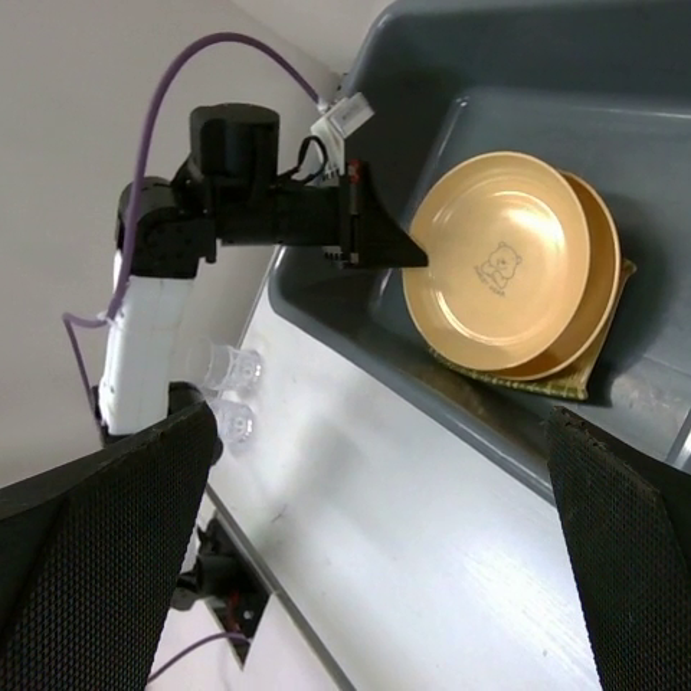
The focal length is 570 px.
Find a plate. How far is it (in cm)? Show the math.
Position in the image: (498, 226)
Endpoints: (479, 369), (515, 152)
Apparent size = sqrt((515 - 479)**2 + (369 - 152)**2) = 220 px
Actual size ~ 20.2 cm
Distance from the camera = focal length * actual size / apparent size = 570 * 20.2 / 220 = 52.3 cm
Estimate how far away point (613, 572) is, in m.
0.100
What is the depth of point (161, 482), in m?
0.115
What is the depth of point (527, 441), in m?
0.430
